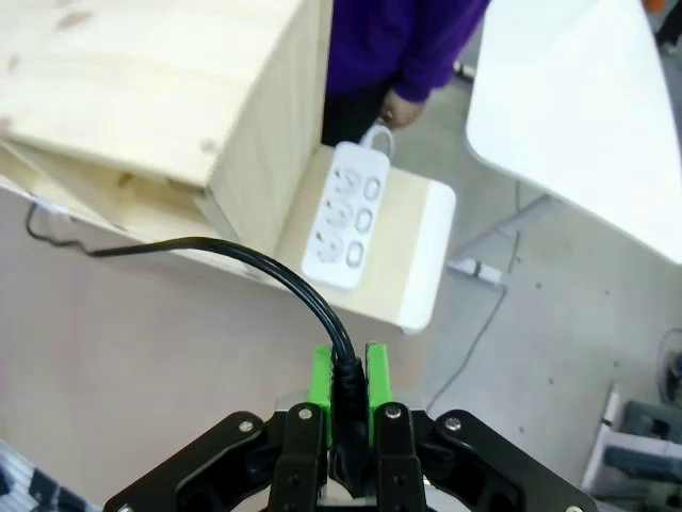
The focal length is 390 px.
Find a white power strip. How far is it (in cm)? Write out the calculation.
Pixel: (335, 256)
Edges: (319, 208), (374, 224)
Size in the image = sqrt((374 - 319)**2 + (224 - 208)**2) = 57 px
Actual size ~ 6.7 cm
Distance = focal length * actual size / size in the image = 390 * 6.7 / 57 = 45.8 cm
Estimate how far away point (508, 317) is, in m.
1.48
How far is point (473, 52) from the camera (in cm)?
177.5
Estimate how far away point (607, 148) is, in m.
0.65
